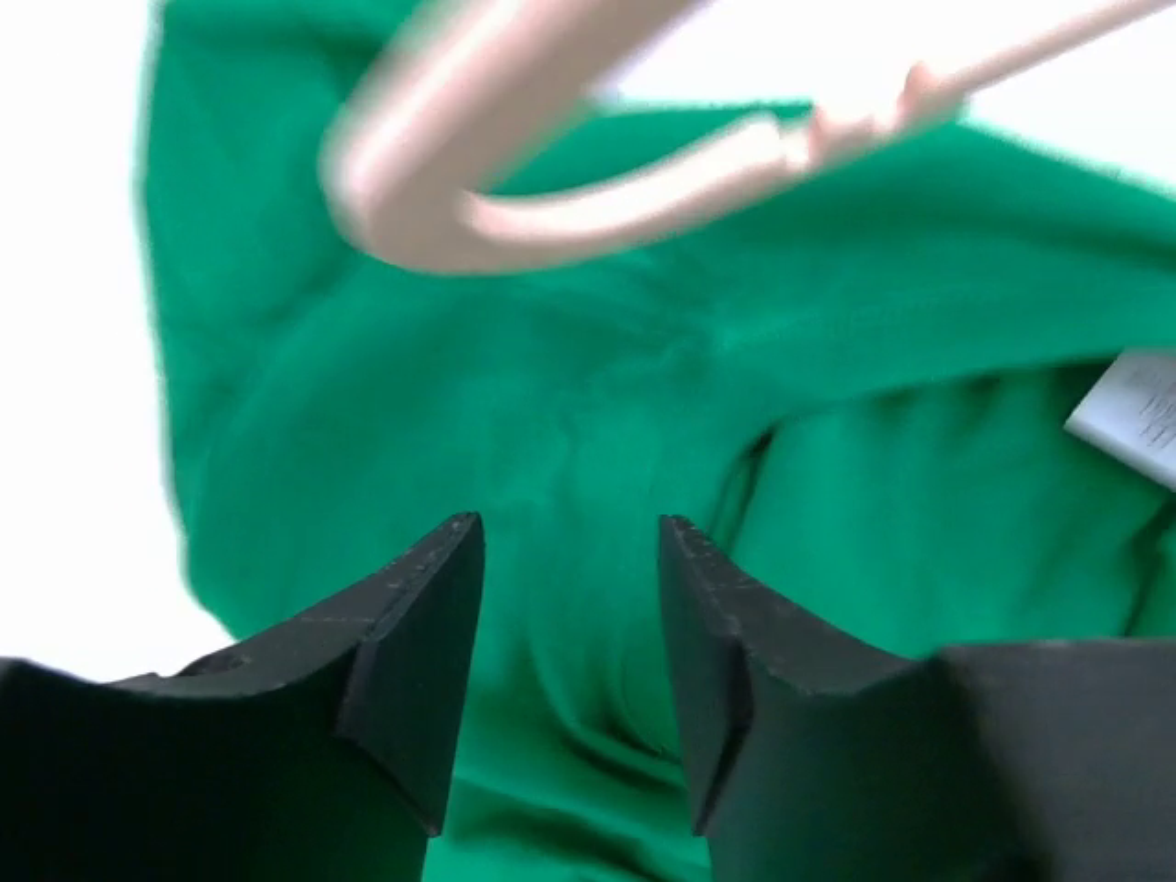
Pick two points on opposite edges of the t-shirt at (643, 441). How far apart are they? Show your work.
Actual size ≈ 22.9 cm
Opposite edges: (169, 441), (1081, 441)
Apparent size = 1081 - 169 = 912 px
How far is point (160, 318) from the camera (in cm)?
20.1
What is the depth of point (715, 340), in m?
0.17
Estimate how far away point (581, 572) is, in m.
0.18
